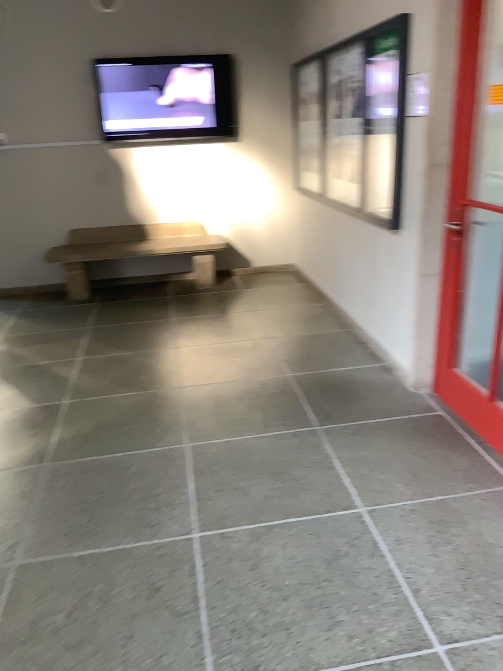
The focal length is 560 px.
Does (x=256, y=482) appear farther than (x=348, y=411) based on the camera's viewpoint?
No

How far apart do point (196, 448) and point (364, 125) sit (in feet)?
7.44

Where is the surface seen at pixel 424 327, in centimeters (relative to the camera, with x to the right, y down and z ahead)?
(95, -3, 309)

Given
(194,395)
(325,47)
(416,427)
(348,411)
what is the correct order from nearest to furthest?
(416,427)
(348,411)
(194,395)
(325,47)

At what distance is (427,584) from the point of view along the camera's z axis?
6.32 feet

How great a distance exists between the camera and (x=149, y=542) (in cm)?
219

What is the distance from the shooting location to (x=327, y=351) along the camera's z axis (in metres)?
3.88

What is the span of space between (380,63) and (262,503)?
256 cm

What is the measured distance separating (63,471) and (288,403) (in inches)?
49.5

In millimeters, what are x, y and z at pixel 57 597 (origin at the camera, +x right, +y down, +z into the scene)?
(-680, 921, 1953)

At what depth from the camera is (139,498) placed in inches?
96.7

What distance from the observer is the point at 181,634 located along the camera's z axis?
1.79 meters

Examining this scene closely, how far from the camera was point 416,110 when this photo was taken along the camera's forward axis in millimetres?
2830

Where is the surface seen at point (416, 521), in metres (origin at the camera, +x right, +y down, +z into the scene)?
(0.65, 0.75, 2.22)

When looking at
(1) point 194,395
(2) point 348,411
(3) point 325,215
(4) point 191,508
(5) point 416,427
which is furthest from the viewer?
(3) point 325,215

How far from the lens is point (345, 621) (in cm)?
180

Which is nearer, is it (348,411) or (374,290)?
(348,411)

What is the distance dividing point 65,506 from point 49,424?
2.61 ft

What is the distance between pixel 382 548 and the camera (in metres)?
2.10

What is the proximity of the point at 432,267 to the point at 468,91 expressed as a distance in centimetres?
84

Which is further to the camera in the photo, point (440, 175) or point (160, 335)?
point (160, 335)

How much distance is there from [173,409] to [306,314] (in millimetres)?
1774

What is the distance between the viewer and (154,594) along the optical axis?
194 centimetres
